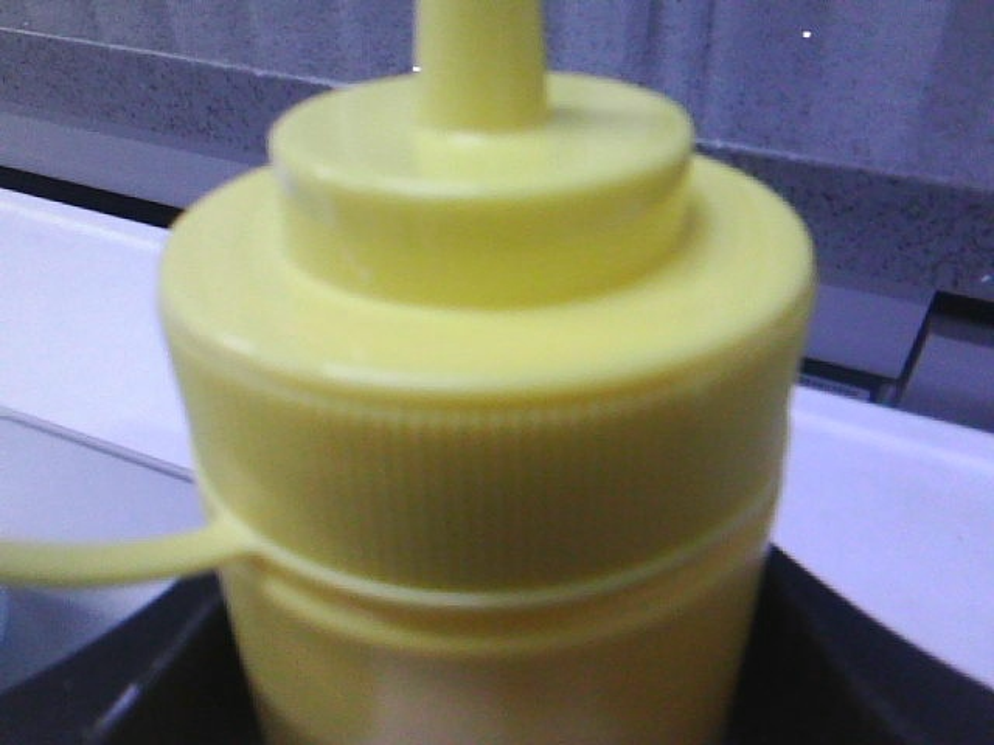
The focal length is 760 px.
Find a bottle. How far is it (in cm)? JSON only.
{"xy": [490, 387], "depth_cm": 5.2}
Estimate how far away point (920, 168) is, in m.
0.253
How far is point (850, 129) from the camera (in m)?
0.281
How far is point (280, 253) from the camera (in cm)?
6.7
